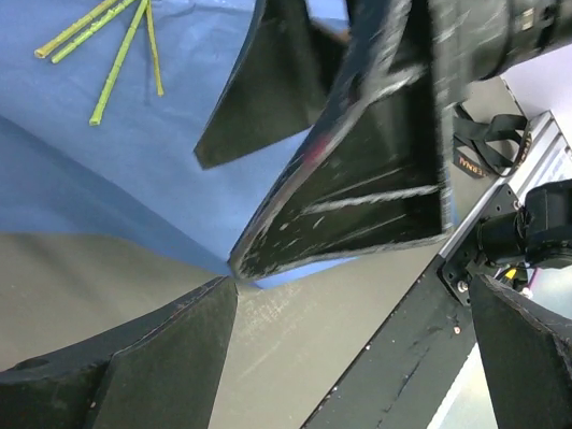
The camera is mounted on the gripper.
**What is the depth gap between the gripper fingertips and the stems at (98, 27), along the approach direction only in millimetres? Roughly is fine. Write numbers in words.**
two hundred fifty-nine millimetres

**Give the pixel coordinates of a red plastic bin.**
not in this picture

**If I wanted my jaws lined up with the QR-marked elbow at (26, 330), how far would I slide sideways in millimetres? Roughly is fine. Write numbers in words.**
QR-marked elbow not found

